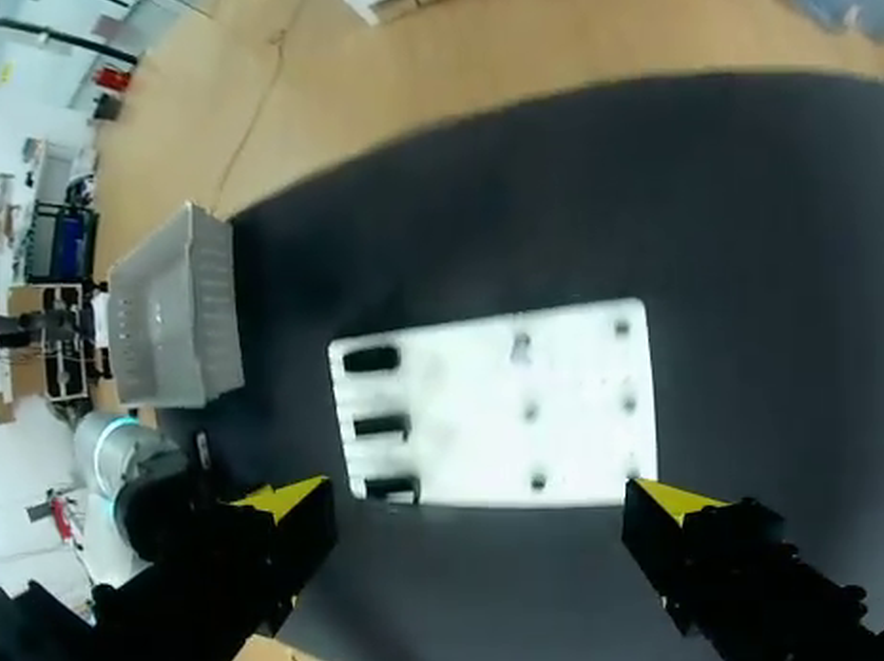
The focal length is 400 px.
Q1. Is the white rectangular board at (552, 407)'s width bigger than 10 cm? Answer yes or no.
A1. Yes

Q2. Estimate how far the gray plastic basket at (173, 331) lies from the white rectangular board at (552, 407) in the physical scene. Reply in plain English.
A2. roughly 60 cm

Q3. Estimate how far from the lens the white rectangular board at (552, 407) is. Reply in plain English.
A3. The white rectangular board at (552, 407) sits about 32 cm away.

